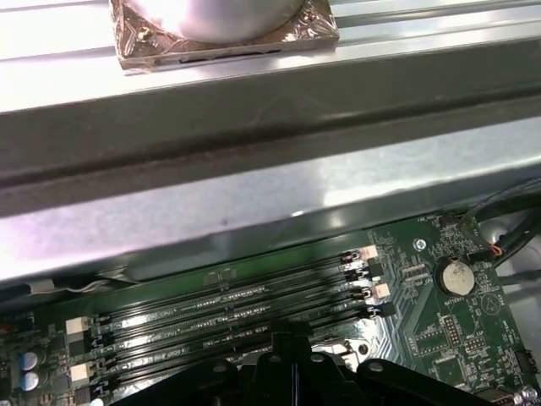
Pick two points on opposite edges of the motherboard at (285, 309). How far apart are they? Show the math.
True span ≈ 27.0 cm
Opposite edges: (31, 309), (510, 309)
Span in pixels = 510 − 31 = 479 px
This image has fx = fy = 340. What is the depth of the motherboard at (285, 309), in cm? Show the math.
Distance from the camera = focal length × true span ÷ span in pixels = 340 × 27.0 ÷ 479 = 19.2 cm
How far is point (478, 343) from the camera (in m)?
0.193
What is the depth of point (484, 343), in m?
0.193
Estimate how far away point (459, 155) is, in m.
0.046
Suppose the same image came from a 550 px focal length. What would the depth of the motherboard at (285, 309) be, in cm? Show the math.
Distance from the camera = focal length × true span ÷ span in pixels = 550 × 27.0 ÷ 479 = 31.0 cm
